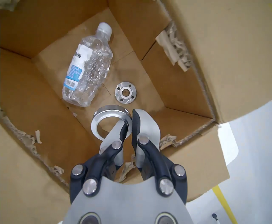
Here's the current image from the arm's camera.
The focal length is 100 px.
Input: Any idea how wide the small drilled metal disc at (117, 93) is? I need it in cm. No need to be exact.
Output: Somewhere near 6 cm.
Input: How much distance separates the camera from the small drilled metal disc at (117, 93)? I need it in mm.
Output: Its depth is about 270 mm.
